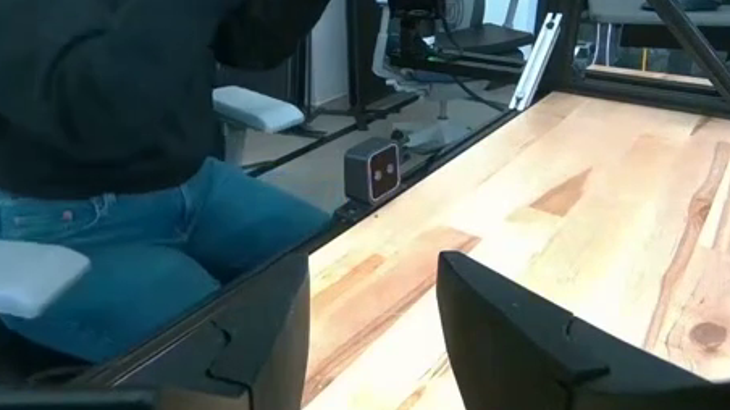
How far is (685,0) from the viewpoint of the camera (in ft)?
3.236

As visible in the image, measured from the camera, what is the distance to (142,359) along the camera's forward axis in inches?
11.66

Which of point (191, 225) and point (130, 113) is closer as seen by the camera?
point (130, 113)

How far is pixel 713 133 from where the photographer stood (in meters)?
0.625

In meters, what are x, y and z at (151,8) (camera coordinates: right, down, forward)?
(-0.178, -0.163, 0.418)

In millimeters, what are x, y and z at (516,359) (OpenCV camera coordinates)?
(20, 21, 74)

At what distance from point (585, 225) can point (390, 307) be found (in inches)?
7.70

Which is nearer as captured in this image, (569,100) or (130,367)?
(130,367)

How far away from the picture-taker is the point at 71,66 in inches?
16.26

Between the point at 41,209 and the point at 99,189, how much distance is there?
2.38 inches

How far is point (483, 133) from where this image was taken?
2.081 feet

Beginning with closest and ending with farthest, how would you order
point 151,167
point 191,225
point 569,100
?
1. point 151,167
2. point 191,225
3. point 569,100

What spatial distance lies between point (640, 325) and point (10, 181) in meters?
0.572

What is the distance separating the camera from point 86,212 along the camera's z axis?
550 mm

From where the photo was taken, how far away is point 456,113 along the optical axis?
2499 mm

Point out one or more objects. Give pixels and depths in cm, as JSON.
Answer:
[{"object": "seated person", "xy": [96, 83], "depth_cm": 41.7}]

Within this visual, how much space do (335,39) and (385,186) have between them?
7.684ft

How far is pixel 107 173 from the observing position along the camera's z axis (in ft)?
1.799
